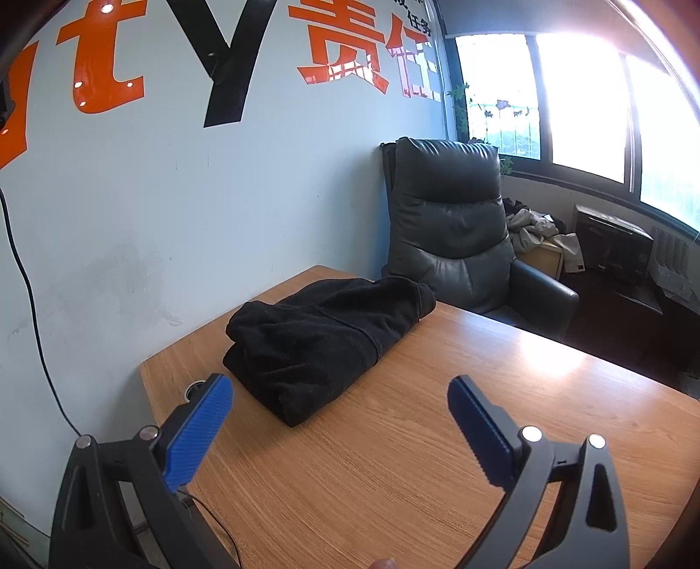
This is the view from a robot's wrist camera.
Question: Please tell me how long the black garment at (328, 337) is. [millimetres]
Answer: 345 millimetres.

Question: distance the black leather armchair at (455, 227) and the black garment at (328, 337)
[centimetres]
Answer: 81.9 centimetres.

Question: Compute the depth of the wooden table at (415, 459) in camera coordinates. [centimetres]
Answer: 33.7 centimetres.

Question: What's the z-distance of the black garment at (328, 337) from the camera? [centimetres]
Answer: 45.5 centimetres.

